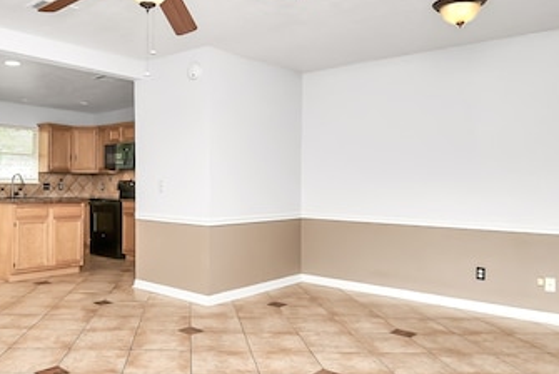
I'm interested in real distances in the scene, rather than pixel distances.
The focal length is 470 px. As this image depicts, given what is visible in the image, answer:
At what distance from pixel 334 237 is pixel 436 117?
1.64m

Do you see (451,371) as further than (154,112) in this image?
No

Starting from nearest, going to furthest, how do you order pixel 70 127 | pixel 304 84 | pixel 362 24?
pixel 362 24 → pixel 304 84 → pixel 70 127

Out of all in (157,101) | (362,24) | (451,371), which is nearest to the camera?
(451,371)

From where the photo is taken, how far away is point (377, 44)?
4739mm

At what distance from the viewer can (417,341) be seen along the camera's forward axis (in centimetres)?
378

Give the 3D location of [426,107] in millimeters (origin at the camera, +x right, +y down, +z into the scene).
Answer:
(1413, -802, 5122)

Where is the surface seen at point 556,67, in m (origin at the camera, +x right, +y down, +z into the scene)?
(2.29, -1.02, 4.56)

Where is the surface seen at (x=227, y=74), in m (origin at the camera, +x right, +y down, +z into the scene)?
(-0.54, -1.12, 4.65)

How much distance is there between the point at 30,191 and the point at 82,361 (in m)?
5.44

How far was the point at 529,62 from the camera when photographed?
4.65 m

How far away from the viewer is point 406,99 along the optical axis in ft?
17.1

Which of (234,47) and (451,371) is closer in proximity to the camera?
(451,371)

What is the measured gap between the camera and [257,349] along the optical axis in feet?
11.0

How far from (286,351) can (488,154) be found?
110 inches

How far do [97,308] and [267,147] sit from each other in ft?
7.99

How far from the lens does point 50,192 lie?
7595 millimetres

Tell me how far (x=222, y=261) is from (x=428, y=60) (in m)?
2.87

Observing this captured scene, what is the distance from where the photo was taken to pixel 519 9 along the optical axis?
3983 millimetres

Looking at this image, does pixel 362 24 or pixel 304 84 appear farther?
pixel 304 84

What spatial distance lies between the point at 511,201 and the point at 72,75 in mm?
4815

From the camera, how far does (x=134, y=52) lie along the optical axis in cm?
458

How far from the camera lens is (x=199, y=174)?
4.52m
